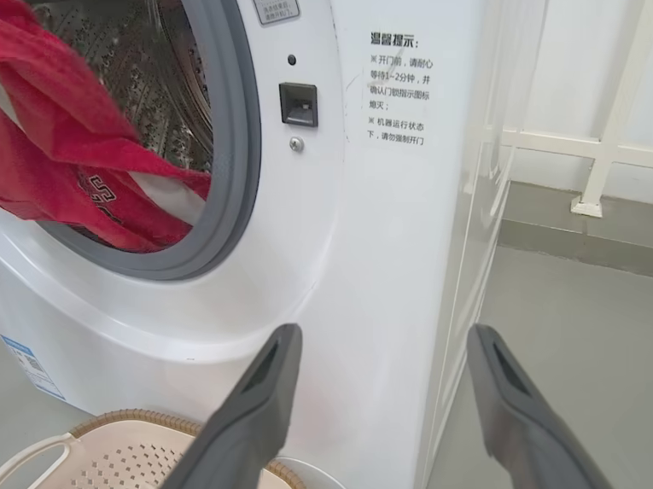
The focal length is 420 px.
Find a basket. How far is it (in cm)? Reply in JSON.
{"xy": [126, 446], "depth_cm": 44.8}
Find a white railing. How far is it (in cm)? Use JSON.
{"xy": [608, 150], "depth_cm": 88.6}
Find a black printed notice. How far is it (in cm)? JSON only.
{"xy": [399, 69], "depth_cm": 18.1}
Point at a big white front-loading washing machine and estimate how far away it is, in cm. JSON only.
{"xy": [354, 86], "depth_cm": 19.2}
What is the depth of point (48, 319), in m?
0.455
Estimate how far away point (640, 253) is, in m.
0.889
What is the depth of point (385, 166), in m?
0.207
